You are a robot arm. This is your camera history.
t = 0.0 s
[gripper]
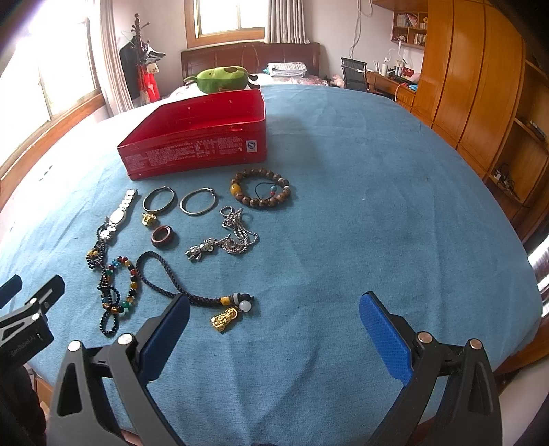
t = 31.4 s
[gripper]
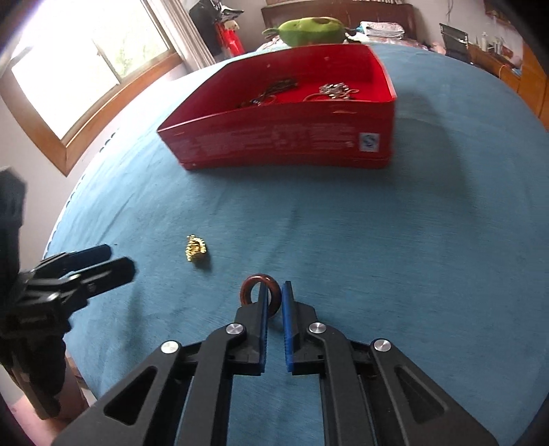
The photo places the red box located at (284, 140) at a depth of seventeen centimetres.
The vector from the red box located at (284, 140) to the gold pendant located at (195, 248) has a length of twelve centimetres.
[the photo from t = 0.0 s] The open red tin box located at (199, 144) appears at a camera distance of twenty-seven centimetres.
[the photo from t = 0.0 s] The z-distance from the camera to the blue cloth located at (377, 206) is twenty-five centimetres.
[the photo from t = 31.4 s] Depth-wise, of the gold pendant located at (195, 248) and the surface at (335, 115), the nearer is the surface at (335, 115).
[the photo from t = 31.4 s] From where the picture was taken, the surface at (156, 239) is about twenty-one centimetres away.
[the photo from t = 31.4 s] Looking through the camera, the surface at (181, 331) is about fifteen centimetres away.
